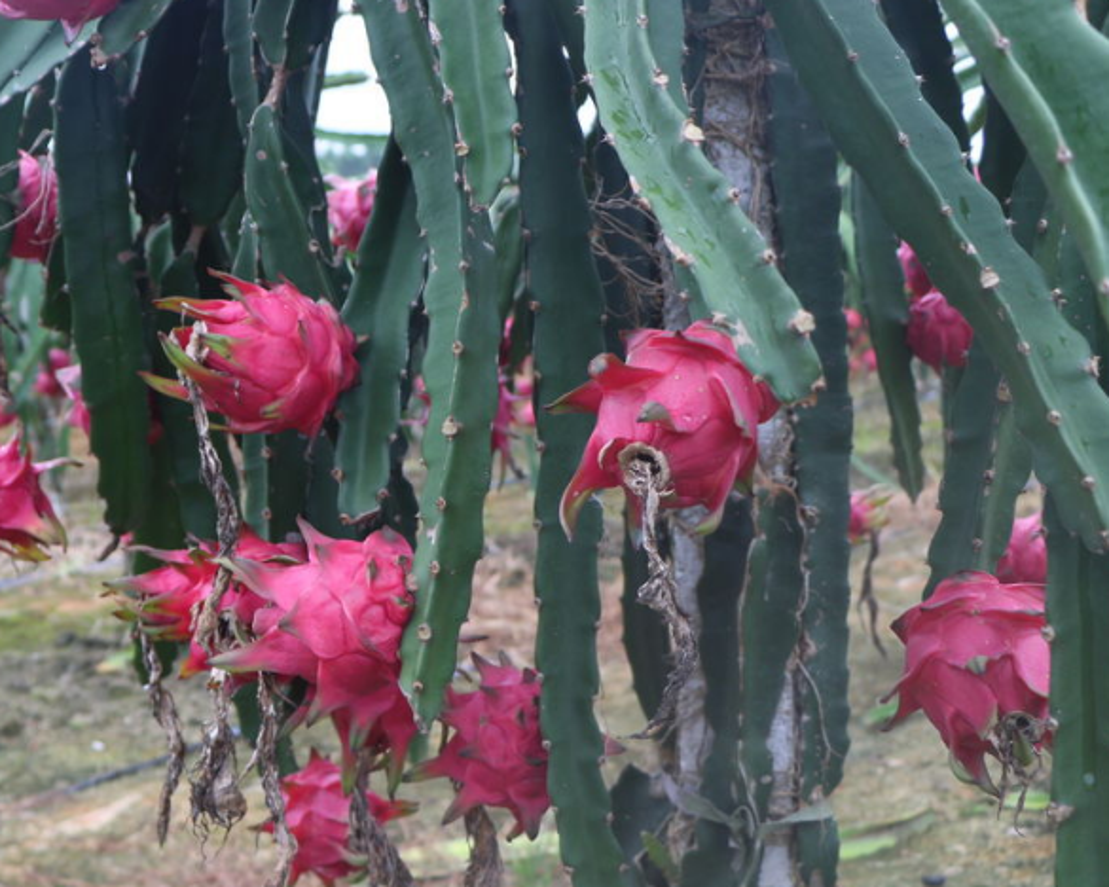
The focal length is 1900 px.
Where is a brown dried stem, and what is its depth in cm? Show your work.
Pixel: (658, 580)
Opposite edges: (643, 444), (670, 724)
Size in the image = √((670 − 643)² + (724 − 444)²) = 281 px
True size ≈ 14.7 cm
Depth = focal length × true size ÷ size in the image = 1900 × 14.7 ÷ 281 = 99.4 cm
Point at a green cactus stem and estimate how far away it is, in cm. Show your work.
Pixel: (814, 448)
Opposite edges: (776, 38), (829, 880)
Size in the image = √((829 − 776)² + (880 − 38)²) = 844 px
True size ≈ 60.7 cm
Depth = focal length × true size ÷ size in the image = 1900 × 60.7 ÷ 844 = 136.6 cm
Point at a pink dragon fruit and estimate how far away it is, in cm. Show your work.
Pixel: (334, 626)
Opposite edges: (304, 522), (359, 745)
Size in the image = √((359 − 304)² + (745 − 522)²) = 230 px
True size ≈ 13.2 cm
Depth = focal length × true size ÷ size in the image = 1900 × 13.2 ÷ 230 = 109.0 cm
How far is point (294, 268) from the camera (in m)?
1.296
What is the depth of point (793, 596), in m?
1.352
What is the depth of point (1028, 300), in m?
1.051
